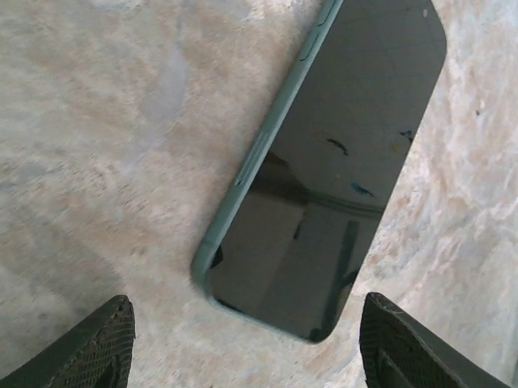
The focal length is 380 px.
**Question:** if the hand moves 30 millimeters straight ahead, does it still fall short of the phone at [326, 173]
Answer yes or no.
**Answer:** Yes.

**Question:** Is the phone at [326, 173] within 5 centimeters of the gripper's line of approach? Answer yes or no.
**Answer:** Yes.

